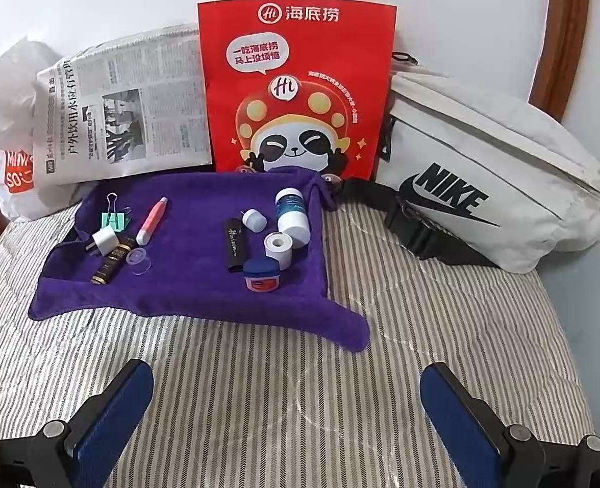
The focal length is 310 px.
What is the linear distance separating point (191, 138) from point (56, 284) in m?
0.257

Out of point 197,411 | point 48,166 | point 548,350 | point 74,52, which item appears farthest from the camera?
point 74,52

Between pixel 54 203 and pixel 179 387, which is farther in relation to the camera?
pixel 54 203

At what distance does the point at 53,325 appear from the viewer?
27.7cm

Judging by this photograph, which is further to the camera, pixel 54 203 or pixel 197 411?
pixel 54 203

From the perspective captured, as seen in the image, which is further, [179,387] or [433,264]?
[433,264]

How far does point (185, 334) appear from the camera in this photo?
285mm

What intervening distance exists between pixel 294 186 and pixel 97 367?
0.320m

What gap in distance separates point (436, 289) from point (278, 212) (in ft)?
0.669

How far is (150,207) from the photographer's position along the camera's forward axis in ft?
1.366

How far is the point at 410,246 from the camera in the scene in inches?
14.62

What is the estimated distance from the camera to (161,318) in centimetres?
29.5

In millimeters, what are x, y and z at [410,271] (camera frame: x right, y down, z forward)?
(130, 31, 354)

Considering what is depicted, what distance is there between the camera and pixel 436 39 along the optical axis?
0.377 meters

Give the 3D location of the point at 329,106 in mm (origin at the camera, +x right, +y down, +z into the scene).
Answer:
(38, -171, 365)

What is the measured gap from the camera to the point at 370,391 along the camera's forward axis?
250 mm

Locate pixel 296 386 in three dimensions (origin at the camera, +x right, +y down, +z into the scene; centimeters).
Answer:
(-0.3, 12.3, 25.3)

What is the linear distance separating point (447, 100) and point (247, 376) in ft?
1.202

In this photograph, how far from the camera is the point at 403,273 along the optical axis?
351 millimetres

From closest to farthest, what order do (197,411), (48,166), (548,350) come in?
(197,411) → (548,350) → (48,166)

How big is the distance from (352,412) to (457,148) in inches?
12.07

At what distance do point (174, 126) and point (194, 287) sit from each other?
225mm

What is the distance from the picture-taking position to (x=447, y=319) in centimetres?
30.5
